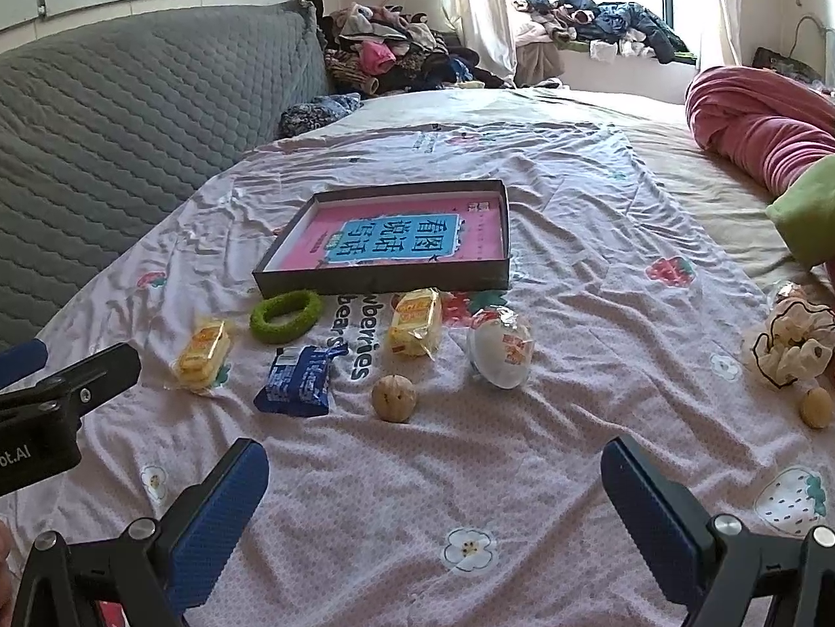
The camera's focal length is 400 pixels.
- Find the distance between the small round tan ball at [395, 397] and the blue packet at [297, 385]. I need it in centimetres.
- About 8.6cm
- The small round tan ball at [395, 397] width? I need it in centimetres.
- About 3.3cm
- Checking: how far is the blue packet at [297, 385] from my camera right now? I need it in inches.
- About 12.1in
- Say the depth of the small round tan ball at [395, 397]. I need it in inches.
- About 11.3in
